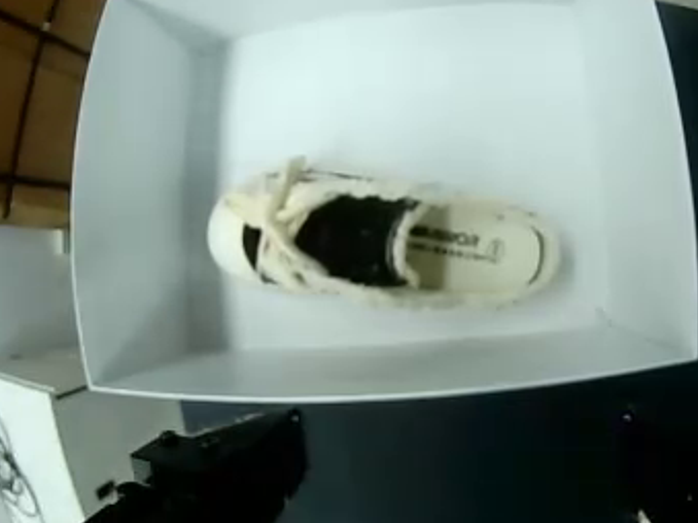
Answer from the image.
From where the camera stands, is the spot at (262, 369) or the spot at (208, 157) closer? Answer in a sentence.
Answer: Weighing the spot at (262, 369) against the spot at (208, 157) for camera distance, the nearer is the spot at (262, 369).
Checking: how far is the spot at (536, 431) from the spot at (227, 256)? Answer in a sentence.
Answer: A string stretched from the spot at (536, 431) to the spot at (227, 256) would measure 11.2 inches.
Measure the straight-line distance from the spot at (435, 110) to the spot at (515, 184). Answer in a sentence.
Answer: The estimated distance from the spot at (515, 184) to the spot at (435, 110) is 3.5 inches.
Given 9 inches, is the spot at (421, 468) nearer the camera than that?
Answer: nope
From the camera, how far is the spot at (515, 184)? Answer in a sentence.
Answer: The z-distance from the camera to the spot at (515, 184) is 12.5 inches.
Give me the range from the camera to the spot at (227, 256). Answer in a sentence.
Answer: Measured from the camera, the spot at (227, 256) is 12.7 inches away.
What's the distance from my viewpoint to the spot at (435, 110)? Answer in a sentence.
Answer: In camera coordinates, the spot at (435, 110) has a depth of 13.1 inches.
